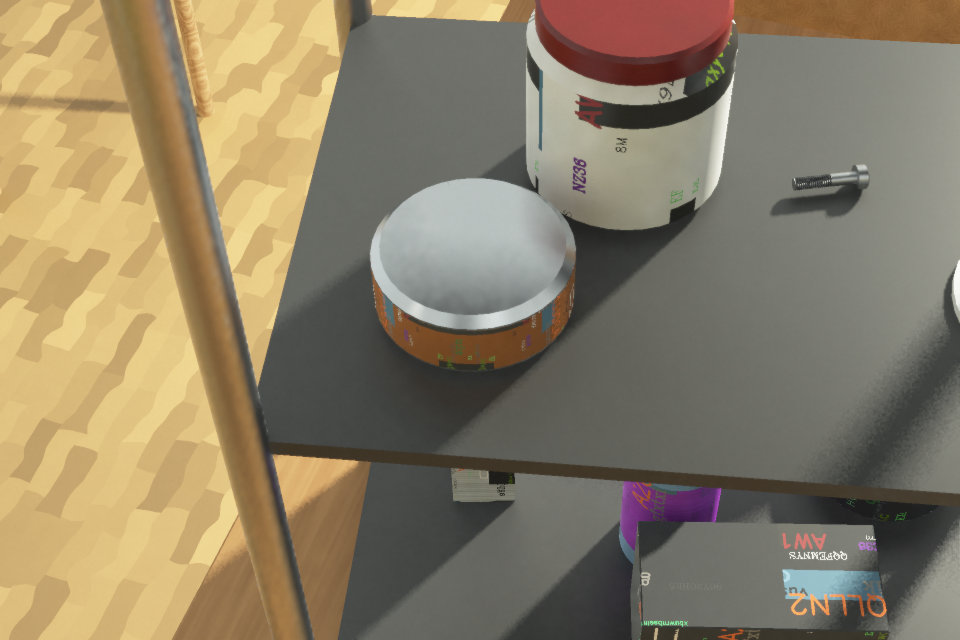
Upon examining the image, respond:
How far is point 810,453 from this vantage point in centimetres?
58.2

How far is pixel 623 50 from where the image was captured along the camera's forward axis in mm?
590

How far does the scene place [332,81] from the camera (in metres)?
2.600

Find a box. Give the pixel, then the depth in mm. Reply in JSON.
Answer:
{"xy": [756, 582], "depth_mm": 774}

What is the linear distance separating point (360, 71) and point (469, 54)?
5.5 cm

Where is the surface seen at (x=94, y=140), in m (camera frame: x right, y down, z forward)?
(-0.652, -0.304, 2.516)

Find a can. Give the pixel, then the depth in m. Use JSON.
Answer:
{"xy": [473, 274], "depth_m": 0.600}

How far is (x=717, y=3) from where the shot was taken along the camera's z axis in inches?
23.92

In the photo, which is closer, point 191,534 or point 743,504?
point 743,504

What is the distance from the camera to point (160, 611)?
193.2cm

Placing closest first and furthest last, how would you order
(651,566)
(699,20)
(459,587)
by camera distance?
(699,20) < (651,566) < (459,587)

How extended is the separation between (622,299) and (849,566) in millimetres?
239

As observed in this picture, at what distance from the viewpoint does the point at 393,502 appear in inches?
35.59

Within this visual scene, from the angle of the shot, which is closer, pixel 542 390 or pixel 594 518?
pixel 542 390

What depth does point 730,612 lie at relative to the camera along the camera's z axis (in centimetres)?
76.3

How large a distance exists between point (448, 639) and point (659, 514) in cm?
14.1

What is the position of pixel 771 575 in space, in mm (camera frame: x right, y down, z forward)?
(152, 133, 776)

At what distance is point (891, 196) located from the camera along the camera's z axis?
672 millimetres
